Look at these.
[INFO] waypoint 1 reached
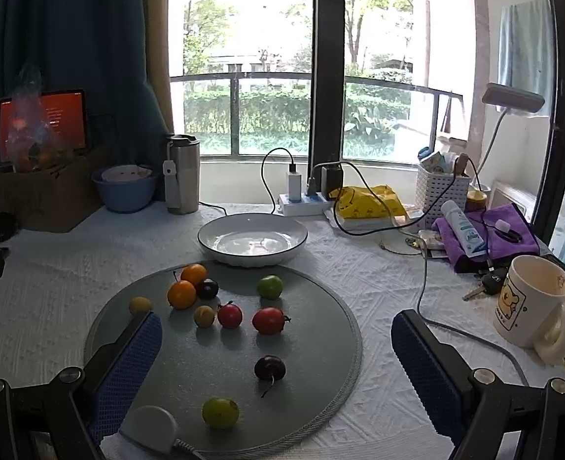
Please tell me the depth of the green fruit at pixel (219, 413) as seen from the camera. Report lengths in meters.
~0.200 m

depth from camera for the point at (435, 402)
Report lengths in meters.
~0.071 m

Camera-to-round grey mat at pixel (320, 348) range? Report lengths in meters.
~0.301 m

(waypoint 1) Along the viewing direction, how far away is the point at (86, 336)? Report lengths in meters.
~0.287 m

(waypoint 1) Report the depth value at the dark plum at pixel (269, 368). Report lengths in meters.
~0.252 m

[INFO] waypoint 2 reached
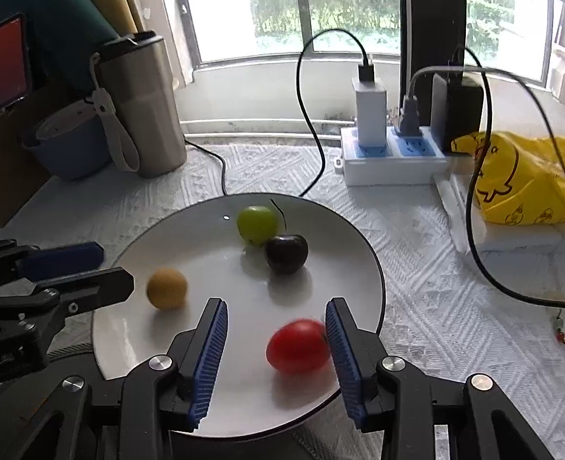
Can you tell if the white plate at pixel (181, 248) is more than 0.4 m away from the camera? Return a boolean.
False

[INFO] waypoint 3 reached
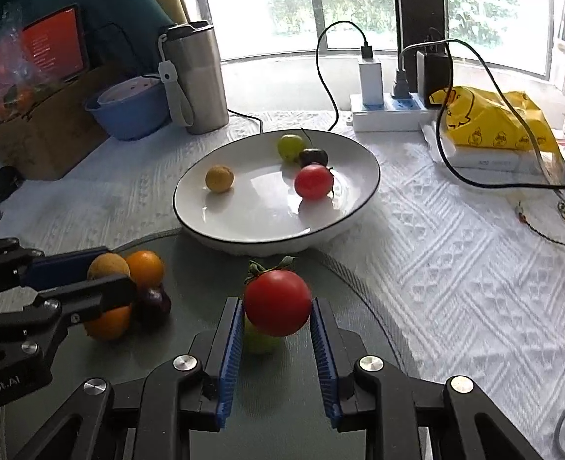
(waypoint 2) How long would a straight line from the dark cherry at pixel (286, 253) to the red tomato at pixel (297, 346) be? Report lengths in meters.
~0.068 m

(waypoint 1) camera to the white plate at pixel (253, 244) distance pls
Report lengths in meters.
~0.506 m

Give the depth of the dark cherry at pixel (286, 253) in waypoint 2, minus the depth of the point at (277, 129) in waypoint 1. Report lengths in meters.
-1.887 m

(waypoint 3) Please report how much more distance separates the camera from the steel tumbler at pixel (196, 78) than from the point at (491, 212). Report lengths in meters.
~0.144 m

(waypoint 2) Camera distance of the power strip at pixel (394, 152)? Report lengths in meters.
~0.255 m

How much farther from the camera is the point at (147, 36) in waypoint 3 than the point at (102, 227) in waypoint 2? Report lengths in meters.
0.085 m

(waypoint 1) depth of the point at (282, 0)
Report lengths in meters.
~1.554 m

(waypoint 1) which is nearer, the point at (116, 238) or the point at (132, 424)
The point at (132, 424)

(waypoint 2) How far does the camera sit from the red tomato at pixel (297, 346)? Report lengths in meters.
~0.132 m

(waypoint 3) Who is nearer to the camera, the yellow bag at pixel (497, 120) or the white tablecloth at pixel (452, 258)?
The white tablecloth

